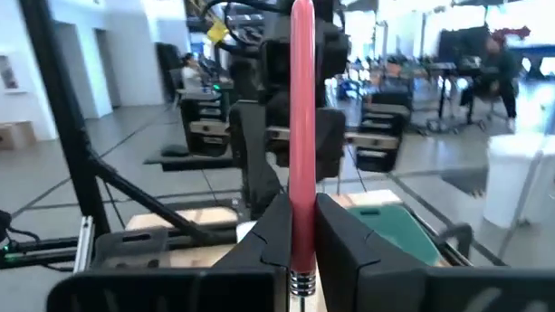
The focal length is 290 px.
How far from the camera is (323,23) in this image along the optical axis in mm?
223

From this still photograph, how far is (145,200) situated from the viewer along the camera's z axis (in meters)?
0.626

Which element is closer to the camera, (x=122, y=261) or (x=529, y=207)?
(x=122, y=261)

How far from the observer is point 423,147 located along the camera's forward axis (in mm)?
3738

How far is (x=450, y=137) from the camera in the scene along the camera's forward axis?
404.8 cm

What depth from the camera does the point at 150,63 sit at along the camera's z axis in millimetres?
5992

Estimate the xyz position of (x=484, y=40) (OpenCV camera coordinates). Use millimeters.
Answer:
(2700, -1509, 3783)

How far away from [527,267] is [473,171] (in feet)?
4.804

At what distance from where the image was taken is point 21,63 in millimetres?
4320

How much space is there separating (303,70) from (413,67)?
5510 mm

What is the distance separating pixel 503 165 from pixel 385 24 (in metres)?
3.803

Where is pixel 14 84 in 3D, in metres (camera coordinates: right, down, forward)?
(-3.951, -1.076, 4.369)

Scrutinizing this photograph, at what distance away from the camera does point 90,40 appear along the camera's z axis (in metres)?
5.526

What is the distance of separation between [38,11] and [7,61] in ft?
17.504

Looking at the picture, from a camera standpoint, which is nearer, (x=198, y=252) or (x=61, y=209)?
(x=198, y=252)

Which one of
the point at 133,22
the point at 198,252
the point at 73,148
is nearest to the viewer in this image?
the point at 73,148

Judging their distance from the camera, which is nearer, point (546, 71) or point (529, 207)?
point (529, 207)

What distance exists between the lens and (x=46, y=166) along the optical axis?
11.967 ft

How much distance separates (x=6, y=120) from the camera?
14.553 feet

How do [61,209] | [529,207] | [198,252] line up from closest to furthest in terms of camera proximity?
1. [198,252]
2. [529,207]
3. [61,209]

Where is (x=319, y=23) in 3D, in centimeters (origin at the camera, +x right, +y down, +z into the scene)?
(3.1, -10.1, 22.2)

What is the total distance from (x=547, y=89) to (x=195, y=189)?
5.525m

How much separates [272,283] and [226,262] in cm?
2.6
